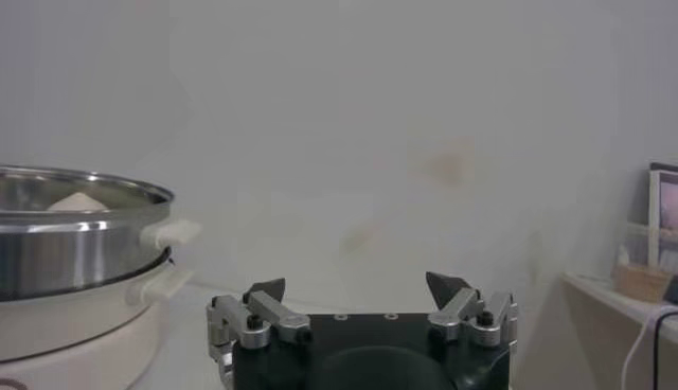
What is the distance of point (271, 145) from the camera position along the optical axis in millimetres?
683

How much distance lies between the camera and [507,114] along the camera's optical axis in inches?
26.17

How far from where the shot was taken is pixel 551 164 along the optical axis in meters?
0.678

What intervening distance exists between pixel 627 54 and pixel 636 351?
540mm

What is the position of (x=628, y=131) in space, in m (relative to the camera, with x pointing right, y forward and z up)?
(0.558, 0.670, 0.135)

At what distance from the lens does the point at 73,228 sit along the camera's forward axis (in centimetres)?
31.1

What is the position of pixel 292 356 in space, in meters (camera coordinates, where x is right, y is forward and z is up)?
(-0.020, 0.141, -0.063)

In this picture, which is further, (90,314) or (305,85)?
(305,85)

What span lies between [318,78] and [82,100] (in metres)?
0.472

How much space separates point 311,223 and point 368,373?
0.574 m

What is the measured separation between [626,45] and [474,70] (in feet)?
0.948

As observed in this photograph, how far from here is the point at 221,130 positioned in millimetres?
691

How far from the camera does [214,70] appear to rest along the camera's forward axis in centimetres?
67.7

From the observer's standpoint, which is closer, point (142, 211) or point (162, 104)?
point (142, 211)

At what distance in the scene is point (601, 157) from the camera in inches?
26.62

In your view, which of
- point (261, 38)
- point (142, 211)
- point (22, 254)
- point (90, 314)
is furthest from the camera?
point (261, 38)

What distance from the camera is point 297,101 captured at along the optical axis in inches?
26.35

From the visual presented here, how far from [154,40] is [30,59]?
24.4cm

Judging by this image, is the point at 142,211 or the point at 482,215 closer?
the point at 142,211

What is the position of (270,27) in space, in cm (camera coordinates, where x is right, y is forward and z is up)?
(-13.4, 65.9, 33.1)

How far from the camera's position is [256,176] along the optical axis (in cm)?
69.3

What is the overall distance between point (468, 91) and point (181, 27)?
0.566 metres

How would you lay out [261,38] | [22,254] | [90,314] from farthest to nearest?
[261,38] > [90,314] > [22,254]
